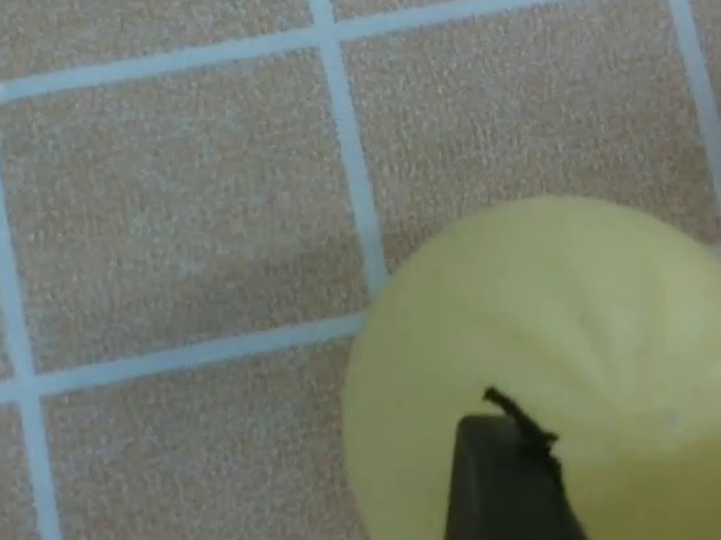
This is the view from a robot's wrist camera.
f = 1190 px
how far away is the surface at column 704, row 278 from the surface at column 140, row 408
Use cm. Looks like 7.1cm.
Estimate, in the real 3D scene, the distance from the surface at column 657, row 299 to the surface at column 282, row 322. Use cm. Close to 5.0cm.
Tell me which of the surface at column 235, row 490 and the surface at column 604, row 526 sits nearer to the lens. The surface at column 604, row 526 is nearer.
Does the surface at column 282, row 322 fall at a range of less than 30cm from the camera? Yes.
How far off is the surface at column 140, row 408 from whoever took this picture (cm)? Close to 15.5cm.
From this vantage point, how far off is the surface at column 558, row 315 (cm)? The surface at column 558, row 315 sits about 12.9cm away.
